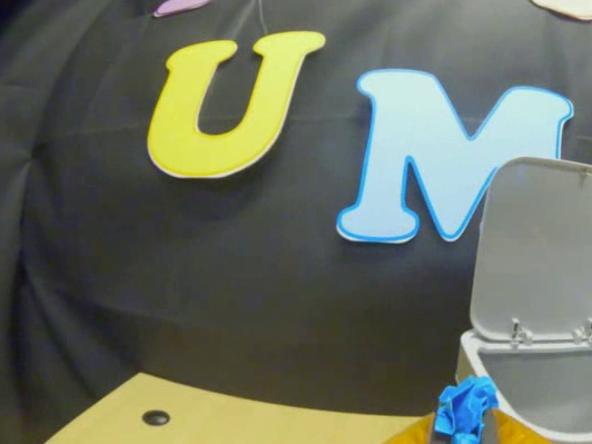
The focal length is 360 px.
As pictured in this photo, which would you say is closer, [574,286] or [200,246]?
[574,286]

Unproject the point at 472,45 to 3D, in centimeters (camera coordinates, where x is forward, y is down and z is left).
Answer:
(53.5, -39.1, -28.3)

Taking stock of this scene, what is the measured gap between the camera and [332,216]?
1.922 ft

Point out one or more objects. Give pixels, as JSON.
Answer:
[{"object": "blue crumpled paper", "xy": [465, 408]}]

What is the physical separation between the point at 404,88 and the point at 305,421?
68.3 cm

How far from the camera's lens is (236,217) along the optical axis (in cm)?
62.3

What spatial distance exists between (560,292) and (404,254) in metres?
0.287

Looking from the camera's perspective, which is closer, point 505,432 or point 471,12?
point 505,432

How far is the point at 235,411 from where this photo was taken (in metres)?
0.596

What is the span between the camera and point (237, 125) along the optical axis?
2.060 ft

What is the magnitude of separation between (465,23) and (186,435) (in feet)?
3.204

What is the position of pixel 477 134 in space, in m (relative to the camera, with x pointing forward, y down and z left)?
(0.526, -0.177, -0.291)

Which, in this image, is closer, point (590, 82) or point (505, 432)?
point (505, 432)

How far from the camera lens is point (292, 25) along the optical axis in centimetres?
60.5

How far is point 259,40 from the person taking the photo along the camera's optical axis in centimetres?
61.6

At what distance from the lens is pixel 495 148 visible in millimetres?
517

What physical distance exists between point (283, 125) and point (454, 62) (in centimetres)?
32.8

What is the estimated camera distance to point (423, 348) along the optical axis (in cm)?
55.0
